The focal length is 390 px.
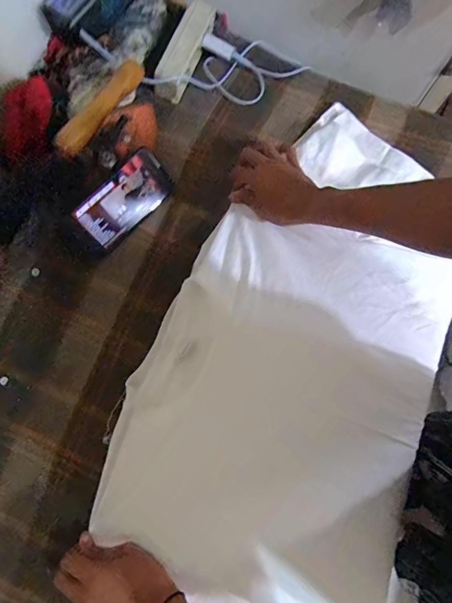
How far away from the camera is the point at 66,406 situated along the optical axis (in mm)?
533

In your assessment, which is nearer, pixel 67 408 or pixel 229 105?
pixel 67 408

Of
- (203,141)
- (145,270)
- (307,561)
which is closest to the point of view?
(307,561)

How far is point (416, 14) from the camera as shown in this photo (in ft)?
2.164

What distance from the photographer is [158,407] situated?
0.520 meters

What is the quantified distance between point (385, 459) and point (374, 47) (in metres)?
0.722

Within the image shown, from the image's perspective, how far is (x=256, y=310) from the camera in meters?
0.556

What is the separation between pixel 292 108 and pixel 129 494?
2.127 feet

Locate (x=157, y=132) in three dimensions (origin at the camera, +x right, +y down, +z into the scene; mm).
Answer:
(-111, -273, 636)

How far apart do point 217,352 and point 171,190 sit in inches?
10.32

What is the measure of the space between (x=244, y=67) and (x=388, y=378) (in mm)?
553

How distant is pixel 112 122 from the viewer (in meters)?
0.607

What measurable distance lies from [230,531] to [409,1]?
32.83 inches

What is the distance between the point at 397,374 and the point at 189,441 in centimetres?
29.9

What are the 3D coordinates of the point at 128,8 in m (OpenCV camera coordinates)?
(-0.148, -0.445, 0.596)

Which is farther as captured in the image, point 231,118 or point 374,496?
point 231,118

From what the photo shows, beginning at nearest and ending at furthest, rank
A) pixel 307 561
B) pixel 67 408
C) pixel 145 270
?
pixel 307 561
pixel 67 408
pixel 145 270

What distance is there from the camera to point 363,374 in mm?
547

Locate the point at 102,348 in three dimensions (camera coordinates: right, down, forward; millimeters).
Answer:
(-175, 67, 555)

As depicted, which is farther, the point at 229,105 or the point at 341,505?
the point at 229,105

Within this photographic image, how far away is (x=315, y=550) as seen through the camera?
0.488m

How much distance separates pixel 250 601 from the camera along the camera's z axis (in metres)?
0.461

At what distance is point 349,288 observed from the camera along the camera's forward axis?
574mm
